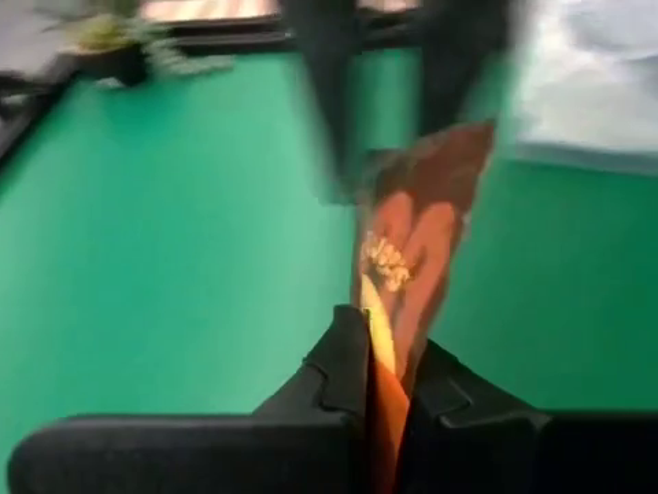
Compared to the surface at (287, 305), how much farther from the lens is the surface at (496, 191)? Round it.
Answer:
Around 6 cm.
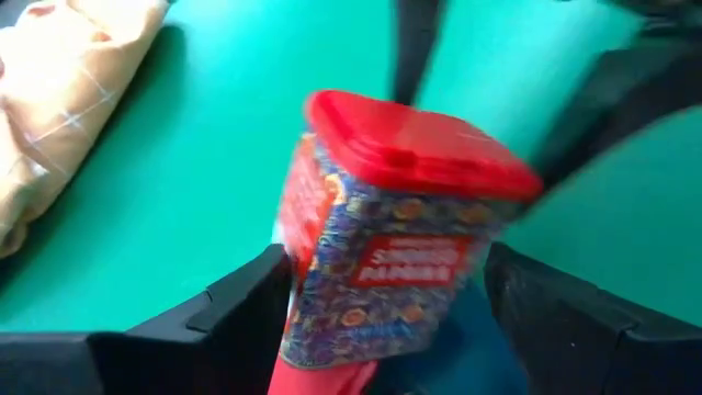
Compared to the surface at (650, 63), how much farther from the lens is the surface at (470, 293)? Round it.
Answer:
Around 11 cm.
